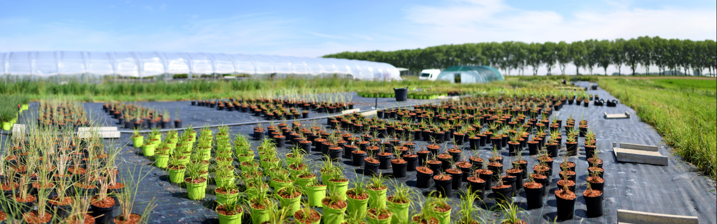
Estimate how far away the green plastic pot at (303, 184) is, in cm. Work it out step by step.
Edge pixels: (306, 176), (306, 194)
Actual size ≈ 17.9 cm
Apparent size = 194 - 176 = 18 px
Focal length ≈ 370 px
Depth = focal length * actual size / apparent size = 370 * 17.9 / 18 = 367.9 cm
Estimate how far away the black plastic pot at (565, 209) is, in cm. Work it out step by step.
Edge pixels: (564, 199), (564, 220)
Actual size ≈ 19.0 cm
Apparent size = 220 - 199 = 21 px
Depth = focal length * actual size / apparent size = 370 * 19.0 / 21 = 334.8 cm
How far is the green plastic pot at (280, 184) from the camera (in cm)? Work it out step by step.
Edge pixels: (270, 185), (292, 185)
Actual size ≈ 21.7 cm
Apparent size = 292 - 270 = 22 px
Depth = focal length * actual size / apparent size = 370 * 21.7 / 22 = 365.0 cm
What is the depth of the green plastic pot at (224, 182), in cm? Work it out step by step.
Edge pixels: (215, 180), (235, 178)
Actual size ≈ 19.7 cm
Apparent size = sqrt((235 - 215)^2 + (180 - 178)^2) = 20 px
Depth = focal length * actual size / apparent size = 370 * 19.7 / 20 = 364.4 cm
